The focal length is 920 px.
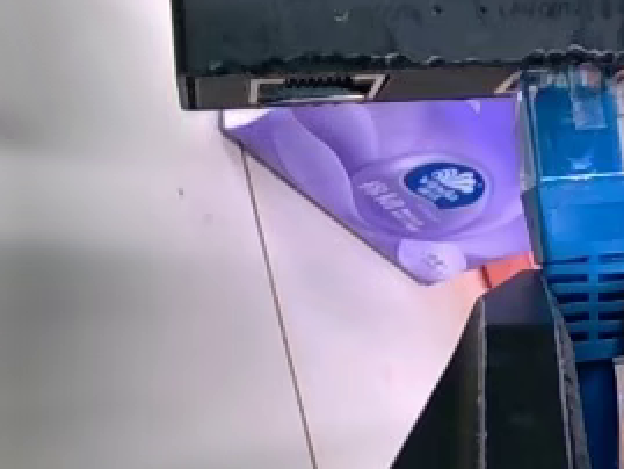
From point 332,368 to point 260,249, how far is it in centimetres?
5.0

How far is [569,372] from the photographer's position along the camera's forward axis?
0.246 feet

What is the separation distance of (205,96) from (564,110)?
0.120ft

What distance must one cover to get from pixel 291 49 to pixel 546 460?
4.7 centimetres

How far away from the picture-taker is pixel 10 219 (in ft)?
0.710

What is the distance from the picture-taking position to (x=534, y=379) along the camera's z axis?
74 millimetres

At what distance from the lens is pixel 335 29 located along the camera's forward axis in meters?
0.092

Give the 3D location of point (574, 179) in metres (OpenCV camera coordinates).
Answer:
(0.025, -0.005, 0.086)

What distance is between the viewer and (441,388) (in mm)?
77

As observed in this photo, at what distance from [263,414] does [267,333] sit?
3.0cm

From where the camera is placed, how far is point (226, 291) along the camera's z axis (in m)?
0.282

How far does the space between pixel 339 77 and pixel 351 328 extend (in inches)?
10.12

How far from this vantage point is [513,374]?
76 millimetres

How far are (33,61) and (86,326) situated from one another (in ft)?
0.237

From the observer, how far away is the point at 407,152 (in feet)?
1.081

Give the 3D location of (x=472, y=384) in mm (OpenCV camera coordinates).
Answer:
(14, 13, 77)

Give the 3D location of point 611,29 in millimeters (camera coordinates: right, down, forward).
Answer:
(31, -21, 91)

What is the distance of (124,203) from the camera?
0.256m
